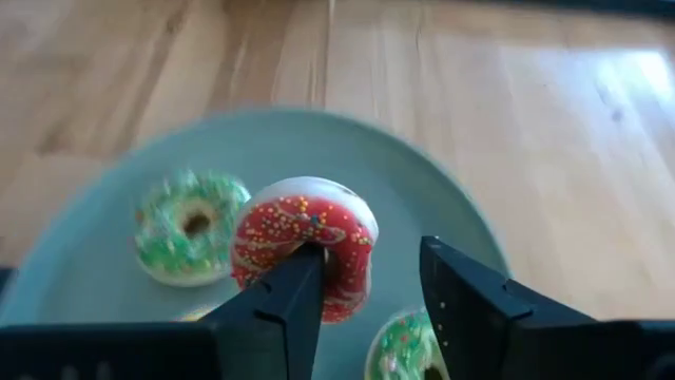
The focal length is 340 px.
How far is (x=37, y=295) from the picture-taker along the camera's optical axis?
0.130m

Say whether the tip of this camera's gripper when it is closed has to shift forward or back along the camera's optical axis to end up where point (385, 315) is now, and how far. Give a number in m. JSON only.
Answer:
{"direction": "forward", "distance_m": 0.035}

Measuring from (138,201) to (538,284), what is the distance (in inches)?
7.39

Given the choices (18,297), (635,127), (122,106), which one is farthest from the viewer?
(635,127)

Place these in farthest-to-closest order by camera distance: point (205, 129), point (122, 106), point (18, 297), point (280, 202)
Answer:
point (122, 106)
point (205, 129)
point (18, 297)
point (280, 202)

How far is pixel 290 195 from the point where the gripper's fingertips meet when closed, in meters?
0.033

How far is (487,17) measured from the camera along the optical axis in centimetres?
26.9

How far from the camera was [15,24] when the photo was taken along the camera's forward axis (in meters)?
0.218

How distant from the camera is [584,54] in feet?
0.835

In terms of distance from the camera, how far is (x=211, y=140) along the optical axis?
0.550ft

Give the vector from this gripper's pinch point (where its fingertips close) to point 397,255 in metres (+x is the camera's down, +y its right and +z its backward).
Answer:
(0.011, 0.016, -0.048)

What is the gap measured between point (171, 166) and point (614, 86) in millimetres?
291

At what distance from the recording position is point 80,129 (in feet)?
0.596

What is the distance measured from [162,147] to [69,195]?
51 mm

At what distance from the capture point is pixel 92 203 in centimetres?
14.5

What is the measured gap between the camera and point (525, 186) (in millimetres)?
188

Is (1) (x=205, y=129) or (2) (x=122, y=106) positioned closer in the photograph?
(1) (x=205, y=129)

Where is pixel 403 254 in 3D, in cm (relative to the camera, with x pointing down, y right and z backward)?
(2.9, 2.9, -15.8)

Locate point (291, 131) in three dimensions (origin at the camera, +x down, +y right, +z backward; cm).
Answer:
(-3.1, -2.6, -17.9)

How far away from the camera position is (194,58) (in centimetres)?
21.7

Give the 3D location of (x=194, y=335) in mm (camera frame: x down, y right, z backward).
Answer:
(15, -15, -35)

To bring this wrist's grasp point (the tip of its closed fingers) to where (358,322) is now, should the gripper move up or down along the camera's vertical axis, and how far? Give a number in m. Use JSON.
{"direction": "down", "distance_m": 0.036}

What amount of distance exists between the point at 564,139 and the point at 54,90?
304 millimetres

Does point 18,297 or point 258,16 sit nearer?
point 18,297

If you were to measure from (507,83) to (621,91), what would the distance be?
84 millimetres

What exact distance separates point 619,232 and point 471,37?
0.164m

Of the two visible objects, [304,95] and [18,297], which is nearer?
[18,297]
